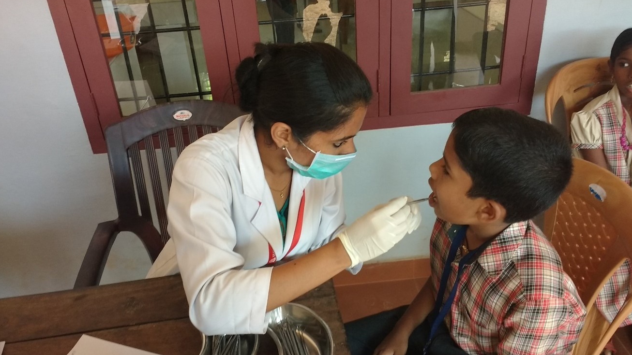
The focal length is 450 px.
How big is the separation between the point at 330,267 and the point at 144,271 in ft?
4.62

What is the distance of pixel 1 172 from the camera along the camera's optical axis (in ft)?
5.66

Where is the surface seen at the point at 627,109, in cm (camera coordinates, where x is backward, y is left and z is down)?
(-160, -110, -24)

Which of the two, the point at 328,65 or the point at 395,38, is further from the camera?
the point at 395,38

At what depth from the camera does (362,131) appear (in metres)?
1.79

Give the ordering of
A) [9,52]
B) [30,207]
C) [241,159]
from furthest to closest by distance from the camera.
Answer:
[30,207] → [9,52] → [241,159]

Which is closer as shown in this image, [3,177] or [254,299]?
[254,299]

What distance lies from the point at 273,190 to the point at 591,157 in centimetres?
119

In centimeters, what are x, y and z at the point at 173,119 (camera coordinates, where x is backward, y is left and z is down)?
(-149, 47, -19)

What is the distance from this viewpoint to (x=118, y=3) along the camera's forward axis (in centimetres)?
156

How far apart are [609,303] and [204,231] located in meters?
0.94

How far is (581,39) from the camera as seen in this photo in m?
1.69

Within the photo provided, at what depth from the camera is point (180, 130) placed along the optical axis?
1528 mm

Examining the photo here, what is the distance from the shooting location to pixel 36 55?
60.7 inches

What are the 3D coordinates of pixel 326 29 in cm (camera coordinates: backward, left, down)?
(-165, -4, -54)

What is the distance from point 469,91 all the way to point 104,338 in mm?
1475

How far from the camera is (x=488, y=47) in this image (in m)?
1.75

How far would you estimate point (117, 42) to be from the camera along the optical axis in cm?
160

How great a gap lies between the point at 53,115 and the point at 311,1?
1.02 metres

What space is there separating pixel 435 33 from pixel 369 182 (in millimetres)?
647

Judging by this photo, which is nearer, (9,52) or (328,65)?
(328,65)

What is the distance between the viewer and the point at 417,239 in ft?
6.94

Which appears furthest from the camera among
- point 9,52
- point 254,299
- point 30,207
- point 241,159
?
point 30,207
